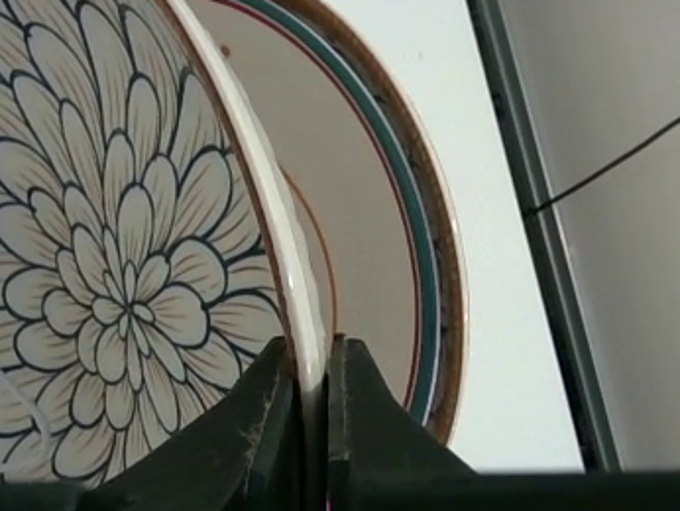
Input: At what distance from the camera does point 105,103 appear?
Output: Close to 17.3 centimeters.
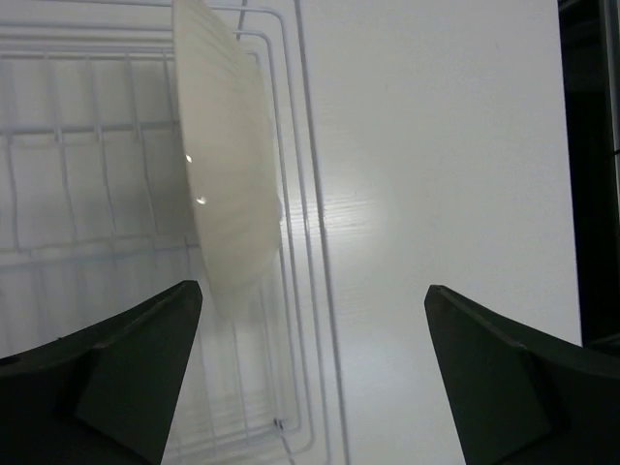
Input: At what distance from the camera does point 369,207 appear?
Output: Close to 40.7 centimeters.
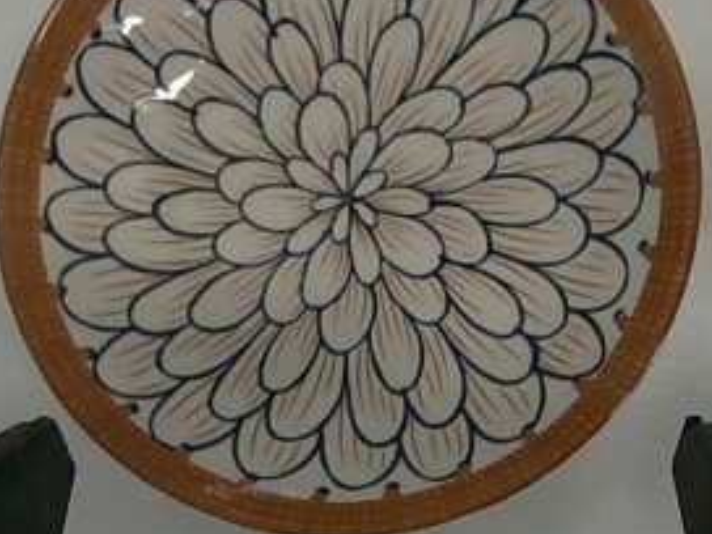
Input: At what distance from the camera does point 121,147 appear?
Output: Close to 33.0 centimeters.
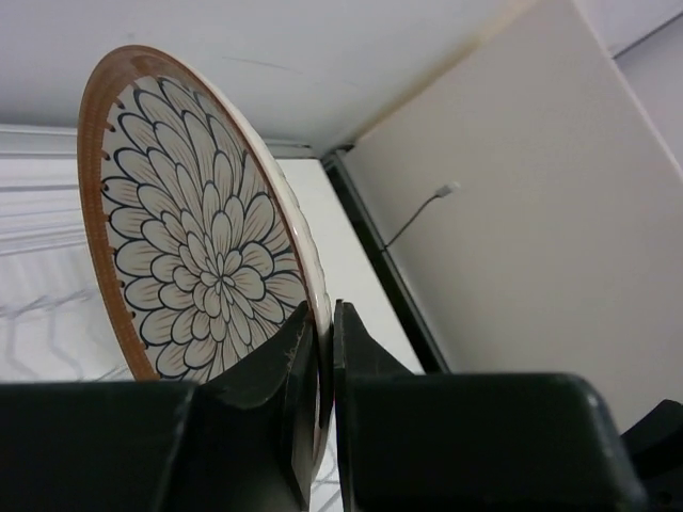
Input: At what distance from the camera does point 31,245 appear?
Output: Close to 44.3 centimeters.
